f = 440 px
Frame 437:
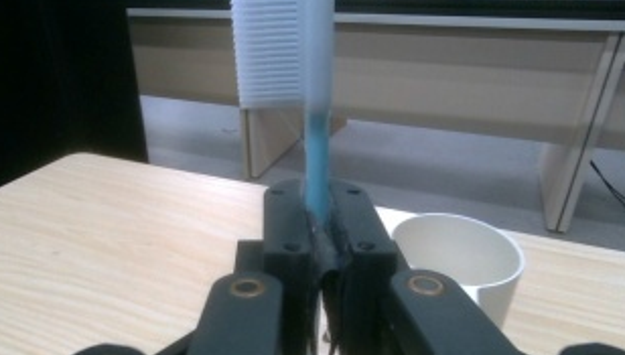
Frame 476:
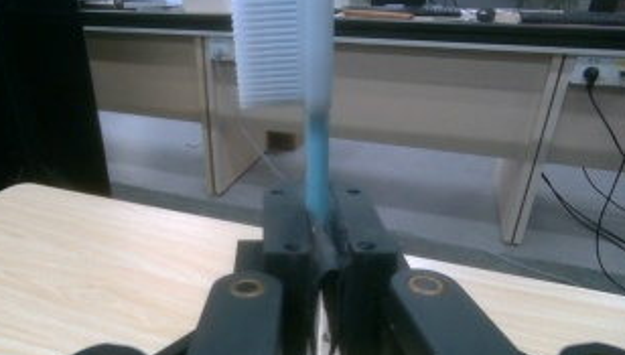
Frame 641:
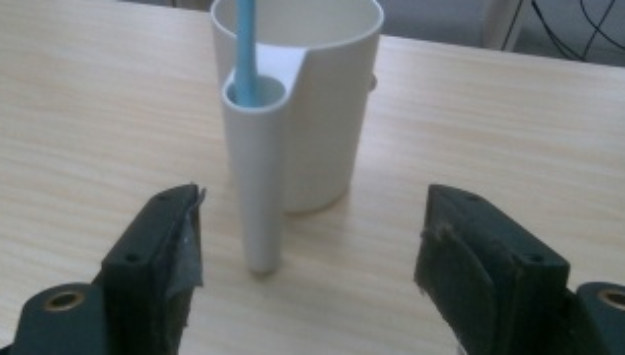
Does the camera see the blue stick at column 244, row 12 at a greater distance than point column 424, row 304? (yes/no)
no
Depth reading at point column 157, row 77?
1.1 feet
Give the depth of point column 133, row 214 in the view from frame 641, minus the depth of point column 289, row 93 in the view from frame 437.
0.5 feet
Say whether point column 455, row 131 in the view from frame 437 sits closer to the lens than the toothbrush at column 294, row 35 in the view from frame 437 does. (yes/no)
no
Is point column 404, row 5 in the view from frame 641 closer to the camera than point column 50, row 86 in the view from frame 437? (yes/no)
no
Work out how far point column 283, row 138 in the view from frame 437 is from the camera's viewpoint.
6.6 feet
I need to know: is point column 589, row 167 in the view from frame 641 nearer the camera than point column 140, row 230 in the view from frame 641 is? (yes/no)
no
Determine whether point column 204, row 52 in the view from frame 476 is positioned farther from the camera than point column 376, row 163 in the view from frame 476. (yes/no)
no
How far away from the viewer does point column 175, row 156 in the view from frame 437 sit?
6.9 feet
